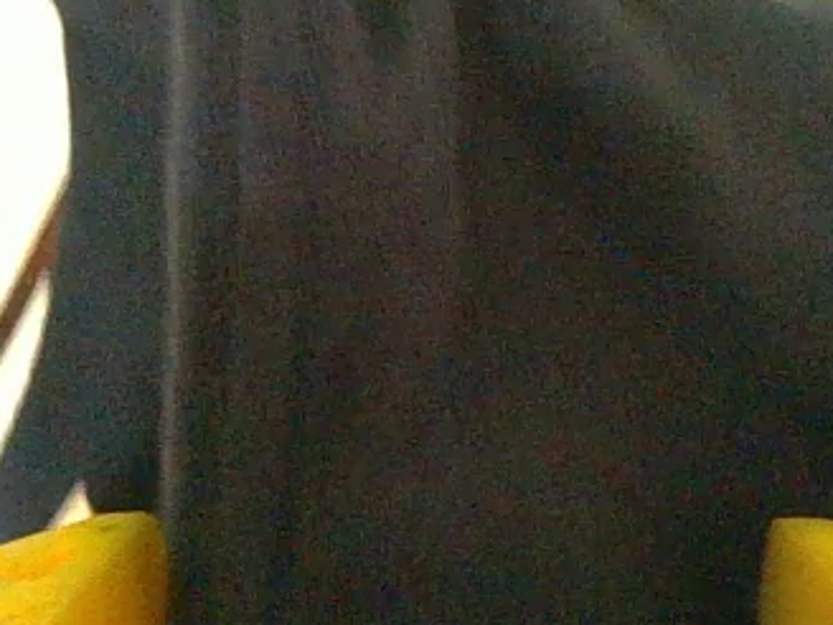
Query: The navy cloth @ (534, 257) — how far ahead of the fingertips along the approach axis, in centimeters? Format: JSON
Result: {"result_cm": 2.7}
